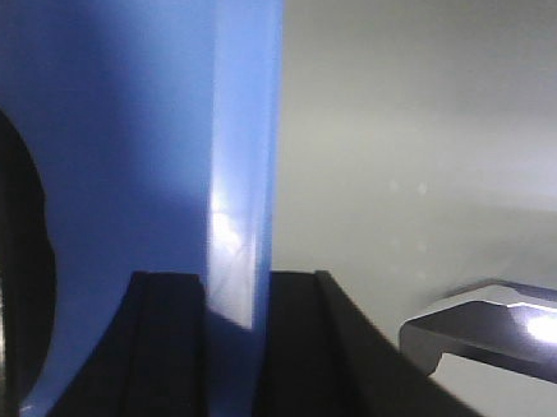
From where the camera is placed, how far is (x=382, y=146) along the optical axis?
3.578 ft

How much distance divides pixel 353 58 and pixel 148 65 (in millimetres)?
967

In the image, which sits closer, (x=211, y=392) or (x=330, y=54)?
(x=211, y=392)

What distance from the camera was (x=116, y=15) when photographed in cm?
16.1

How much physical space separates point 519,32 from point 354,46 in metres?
0.262

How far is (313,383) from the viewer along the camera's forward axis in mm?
88

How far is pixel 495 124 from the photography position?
984 millimetres

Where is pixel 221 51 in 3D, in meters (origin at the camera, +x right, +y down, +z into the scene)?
(-0.009, -0.026, 0.102)

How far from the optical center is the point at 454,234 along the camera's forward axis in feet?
3.444

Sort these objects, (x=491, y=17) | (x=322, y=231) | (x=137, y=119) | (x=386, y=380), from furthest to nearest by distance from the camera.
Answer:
1. (x=322, y=231)
2. (x=491, y=17)
3. (x=137, y=119)
4. (x=386, y=380)

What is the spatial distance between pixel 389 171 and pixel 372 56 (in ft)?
0.659

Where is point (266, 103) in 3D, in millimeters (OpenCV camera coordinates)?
(-2, -17, 99)

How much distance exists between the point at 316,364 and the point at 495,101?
37.72 inches

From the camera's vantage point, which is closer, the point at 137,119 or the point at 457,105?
the point at 137,119

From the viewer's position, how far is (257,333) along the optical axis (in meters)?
0.099

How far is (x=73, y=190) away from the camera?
19.2 centimetres

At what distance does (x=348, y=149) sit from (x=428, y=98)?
19.8 centimetres

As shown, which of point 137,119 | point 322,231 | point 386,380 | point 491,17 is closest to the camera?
point 386,380

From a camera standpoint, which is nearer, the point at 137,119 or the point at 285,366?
the point at 285,366

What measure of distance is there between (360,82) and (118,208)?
0.945 metres

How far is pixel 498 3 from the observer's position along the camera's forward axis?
956 mm

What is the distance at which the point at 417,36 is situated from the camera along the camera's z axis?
100.2 cm

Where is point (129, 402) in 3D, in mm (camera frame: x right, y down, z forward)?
(-19, 24, 80)
